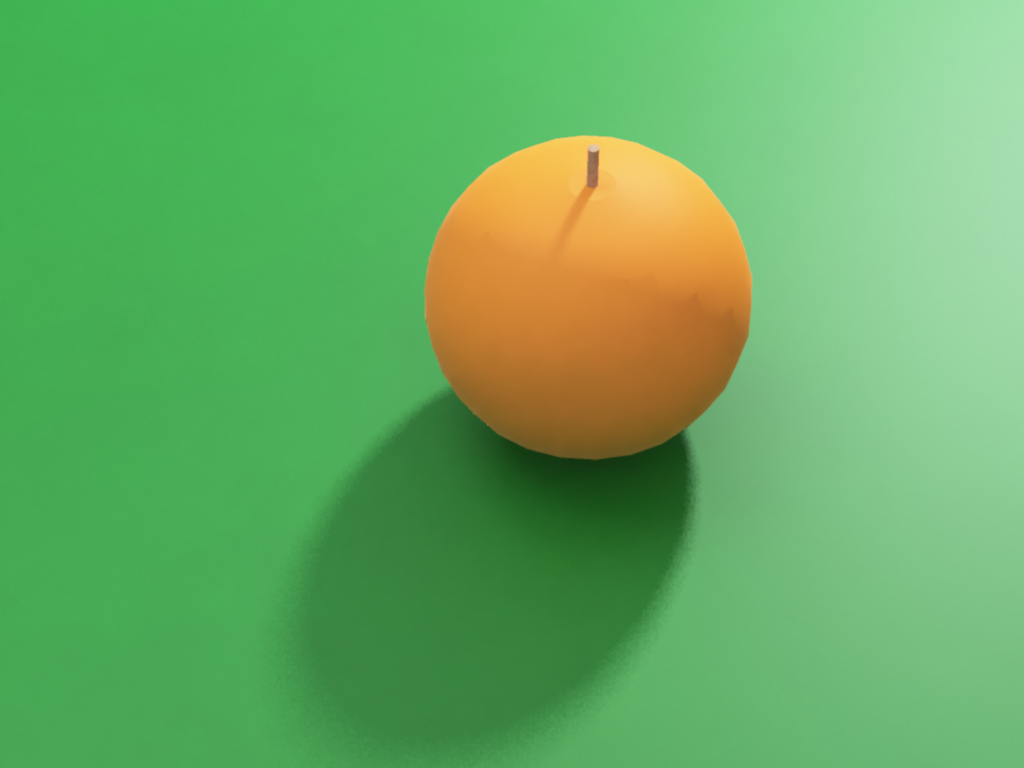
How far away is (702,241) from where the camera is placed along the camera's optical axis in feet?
2.069

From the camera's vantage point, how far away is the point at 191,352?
0.689 meters

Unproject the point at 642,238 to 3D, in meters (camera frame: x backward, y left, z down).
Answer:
(-0.623, -0.028, -0.031)

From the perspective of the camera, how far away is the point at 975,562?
25.39 inches

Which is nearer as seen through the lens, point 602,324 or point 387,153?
point 602,324

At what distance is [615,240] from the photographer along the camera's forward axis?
0.622 metres

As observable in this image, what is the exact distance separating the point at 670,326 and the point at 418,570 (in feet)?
0.256

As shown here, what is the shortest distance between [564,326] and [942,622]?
0.342ft

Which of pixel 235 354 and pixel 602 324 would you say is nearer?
pixel 602 324

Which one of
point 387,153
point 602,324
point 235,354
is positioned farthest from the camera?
point 387,153

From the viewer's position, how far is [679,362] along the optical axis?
2.058ft

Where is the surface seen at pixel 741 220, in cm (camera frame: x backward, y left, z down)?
(-72.3, -5.6, -4.0)

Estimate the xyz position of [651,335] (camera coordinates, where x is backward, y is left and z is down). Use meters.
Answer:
(-0.622, -0.030, -0.010)

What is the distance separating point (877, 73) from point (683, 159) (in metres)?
0.062

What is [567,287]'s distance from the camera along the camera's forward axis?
61.9cm

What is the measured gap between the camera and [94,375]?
2.243ft

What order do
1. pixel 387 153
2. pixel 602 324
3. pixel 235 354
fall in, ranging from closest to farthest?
1. pixel 602 324
2. pixel 235 354
3. pixel 387 153

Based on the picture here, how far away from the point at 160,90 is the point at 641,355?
0.630 ft

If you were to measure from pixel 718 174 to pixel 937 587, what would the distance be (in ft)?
0.466

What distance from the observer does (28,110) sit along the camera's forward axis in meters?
0.751

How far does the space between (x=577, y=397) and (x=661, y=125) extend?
143 millimetres

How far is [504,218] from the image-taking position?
629 mm
